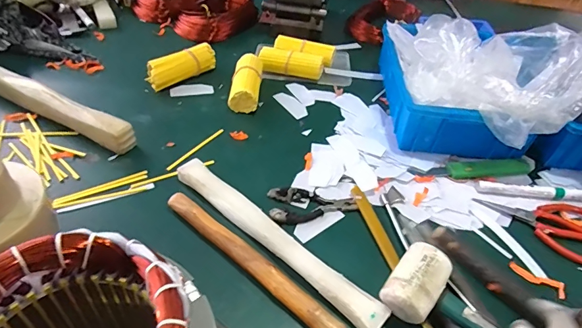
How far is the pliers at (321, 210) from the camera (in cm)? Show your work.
Edges: (268, 212), (356, 202)
Physical size parallel to the image plane ≈ 11.0 cm
Size in pixels = √((356 - 268)² + (212 - 202)²) = 89 px
Focal length ≈ 390 px
Distance = focal length × physical size / size in pixels = 390 × 11.0 / 89 = 48.2 cm
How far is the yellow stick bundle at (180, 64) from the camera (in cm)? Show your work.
Edges: (144, 79), (214, 51)
Physical size parallel to the image plane ≈ 12.9 cm
Size in pixels = √((214 - 144)² + (79 - 51)²) = 75 px
Distance = focal length × physical size / size in pixels = 390 × 12.9 / 75 = 67.1 cm
